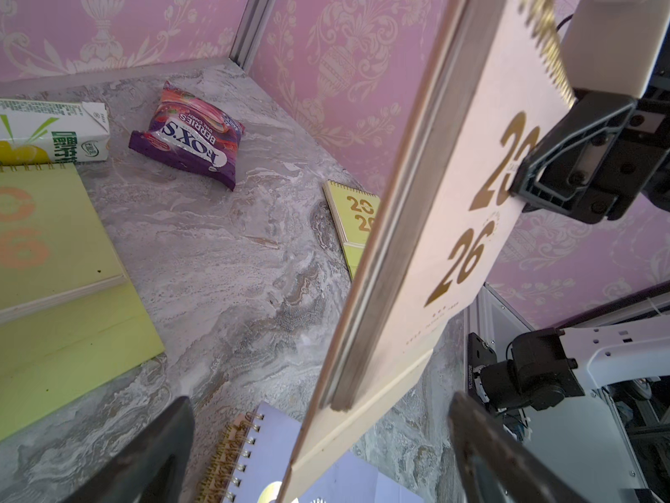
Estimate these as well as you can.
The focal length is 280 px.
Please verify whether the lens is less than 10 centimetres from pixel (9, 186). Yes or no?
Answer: No
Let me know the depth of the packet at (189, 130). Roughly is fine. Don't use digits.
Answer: Thirty-six centimetres
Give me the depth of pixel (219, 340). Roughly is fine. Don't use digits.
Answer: Thirty centimetres
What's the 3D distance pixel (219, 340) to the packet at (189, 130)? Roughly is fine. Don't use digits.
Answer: Twenty-six centimetres
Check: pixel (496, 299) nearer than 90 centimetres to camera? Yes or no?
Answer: Yes
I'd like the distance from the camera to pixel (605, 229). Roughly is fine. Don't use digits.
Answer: Sixty-one centimetres
